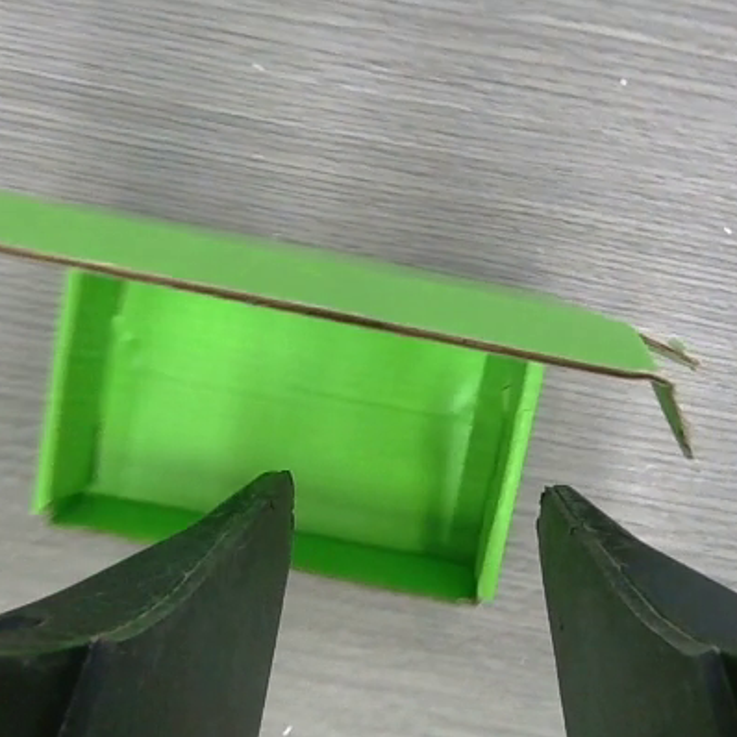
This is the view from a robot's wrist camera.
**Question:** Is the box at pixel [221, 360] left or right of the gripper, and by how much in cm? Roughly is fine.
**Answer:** Left by 6 cm.

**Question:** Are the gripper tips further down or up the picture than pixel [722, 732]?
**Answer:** Up.

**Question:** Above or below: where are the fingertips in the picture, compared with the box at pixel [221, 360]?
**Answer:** Below.

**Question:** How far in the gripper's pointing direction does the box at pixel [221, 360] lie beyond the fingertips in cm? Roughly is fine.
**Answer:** About 6 cm.

